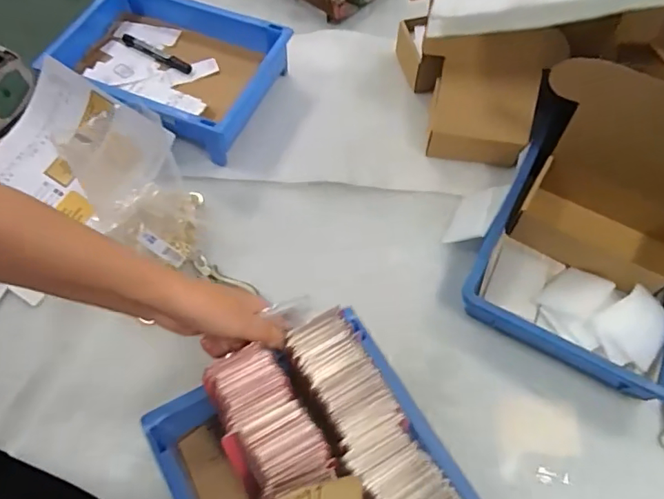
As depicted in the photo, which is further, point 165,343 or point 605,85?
point 165,343

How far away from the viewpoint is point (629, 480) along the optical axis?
52.8 centimetres

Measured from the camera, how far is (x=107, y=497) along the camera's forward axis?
0.515 m

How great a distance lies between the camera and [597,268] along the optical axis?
0.610m

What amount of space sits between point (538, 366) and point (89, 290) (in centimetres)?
48.2

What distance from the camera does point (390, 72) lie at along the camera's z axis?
2.522 ft

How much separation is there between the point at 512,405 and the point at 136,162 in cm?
56.2

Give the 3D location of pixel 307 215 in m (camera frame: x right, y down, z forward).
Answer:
(-0.033, -0.045, 0.666)

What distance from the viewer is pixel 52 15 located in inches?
35.86

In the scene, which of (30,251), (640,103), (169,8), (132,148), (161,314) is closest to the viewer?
(30,251)

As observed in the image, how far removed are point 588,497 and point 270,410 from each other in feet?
1.184

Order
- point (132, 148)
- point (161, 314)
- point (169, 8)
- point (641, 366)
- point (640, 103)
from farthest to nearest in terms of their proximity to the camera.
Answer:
point (169, 8), point (132, 148), point (641, 366), point (640, 103), point (161, 314)

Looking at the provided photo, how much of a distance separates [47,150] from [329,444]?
57.6 centimetres

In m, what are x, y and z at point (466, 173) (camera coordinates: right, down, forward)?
(0.186, -0.105, 0.694)

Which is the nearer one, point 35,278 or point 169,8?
point 35,278

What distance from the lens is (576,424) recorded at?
1.814 feet

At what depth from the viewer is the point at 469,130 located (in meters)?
0.669

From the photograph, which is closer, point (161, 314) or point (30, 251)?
point (30, 251)

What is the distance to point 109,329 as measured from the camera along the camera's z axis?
0.576 m

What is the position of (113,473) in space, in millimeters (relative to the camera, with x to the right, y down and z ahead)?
(-234, 239, 523)

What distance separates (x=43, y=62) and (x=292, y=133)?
0.350 metres

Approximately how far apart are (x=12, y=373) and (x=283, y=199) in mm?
384

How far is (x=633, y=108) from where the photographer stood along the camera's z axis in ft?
1.685
